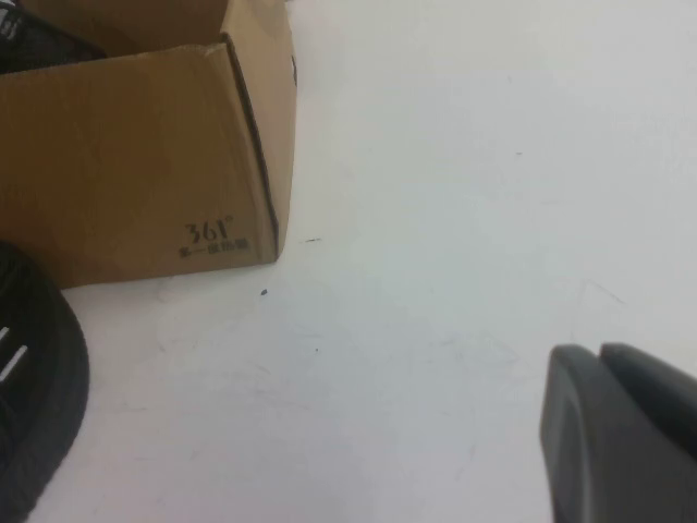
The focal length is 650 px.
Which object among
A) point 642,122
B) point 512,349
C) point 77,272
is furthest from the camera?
point 642,122

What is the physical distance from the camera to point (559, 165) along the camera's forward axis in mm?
400

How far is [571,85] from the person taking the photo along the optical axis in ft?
1.554

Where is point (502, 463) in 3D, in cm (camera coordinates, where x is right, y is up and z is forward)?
(6.3, -7.5, 25.4)

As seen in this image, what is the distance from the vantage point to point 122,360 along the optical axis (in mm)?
321

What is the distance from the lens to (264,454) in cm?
27.0

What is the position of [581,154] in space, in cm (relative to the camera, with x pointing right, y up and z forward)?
(14.9, 7.1, 40.7)

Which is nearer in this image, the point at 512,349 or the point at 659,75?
the point at 512,349

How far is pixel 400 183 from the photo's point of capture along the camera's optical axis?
16.01 inches

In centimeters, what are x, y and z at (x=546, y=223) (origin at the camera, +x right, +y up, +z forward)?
(11.3, 2.5, 36.0)

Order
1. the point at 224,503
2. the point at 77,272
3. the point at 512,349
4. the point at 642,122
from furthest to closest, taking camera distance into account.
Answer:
the point at 642,122 > the point at 77,272 > the point at 512,349 > the point at 224,503

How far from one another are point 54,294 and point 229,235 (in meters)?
0.089

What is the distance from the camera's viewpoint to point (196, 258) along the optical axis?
355 millimetres

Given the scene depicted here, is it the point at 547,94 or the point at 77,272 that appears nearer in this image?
the point at 77,272

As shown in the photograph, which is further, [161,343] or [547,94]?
[547,94]

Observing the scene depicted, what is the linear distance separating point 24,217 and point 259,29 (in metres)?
0.157

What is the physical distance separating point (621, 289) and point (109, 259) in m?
0.261

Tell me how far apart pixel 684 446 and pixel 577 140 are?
0.364 m

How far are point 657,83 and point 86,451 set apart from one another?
428 mm

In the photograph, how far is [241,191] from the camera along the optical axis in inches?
12.82

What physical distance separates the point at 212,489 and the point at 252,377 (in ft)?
0.184

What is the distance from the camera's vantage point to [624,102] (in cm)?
44.6

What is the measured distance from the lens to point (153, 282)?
0.363 meters
